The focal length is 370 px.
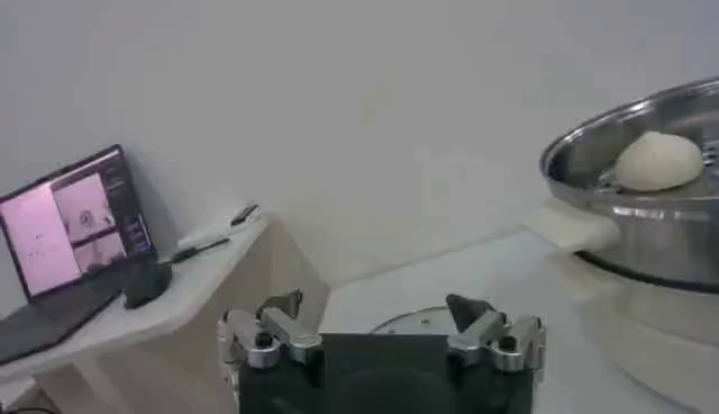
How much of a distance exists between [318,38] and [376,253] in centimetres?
43.1

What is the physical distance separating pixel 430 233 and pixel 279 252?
1.084 feet

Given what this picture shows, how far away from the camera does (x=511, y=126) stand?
65.6 centimetres

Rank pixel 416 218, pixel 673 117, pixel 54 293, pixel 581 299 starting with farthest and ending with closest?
pixel 54 293, pixel 416 218, pixel 673 117, pixel 581 299

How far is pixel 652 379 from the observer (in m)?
0.340

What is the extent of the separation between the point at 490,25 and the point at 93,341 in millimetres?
758

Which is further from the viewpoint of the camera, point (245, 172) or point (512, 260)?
point (245, 172)

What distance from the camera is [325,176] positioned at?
74.3cm

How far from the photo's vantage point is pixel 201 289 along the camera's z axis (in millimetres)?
524

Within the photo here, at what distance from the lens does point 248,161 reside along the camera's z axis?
0.758m

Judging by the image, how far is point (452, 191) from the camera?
2.338 feet

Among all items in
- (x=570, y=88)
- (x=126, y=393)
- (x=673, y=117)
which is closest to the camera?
(x=673, y=117)

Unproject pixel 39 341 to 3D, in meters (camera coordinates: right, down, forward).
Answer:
(-0.488, 0.206, 0.567)

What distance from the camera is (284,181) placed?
761mm

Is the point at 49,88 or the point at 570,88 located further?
the point at 49,88

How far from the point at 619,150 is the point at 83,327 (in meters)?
0.794

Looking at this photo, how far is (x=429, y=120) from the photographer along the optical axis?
2.217 feet

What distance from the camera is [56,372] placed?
35.71 inches

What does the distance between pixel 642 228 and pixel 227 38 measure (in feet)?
2.280

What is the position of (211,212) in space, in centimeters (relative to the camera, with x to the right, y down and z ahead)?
(-31.7, 1.0, 80.7)

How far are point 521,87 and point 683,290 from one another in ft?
1.491

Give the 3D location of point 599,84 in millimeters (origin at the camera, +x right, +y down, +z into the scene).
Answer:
(401, -202, 608)

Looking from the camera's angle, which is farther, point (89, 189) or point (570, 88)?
point (89, 189)
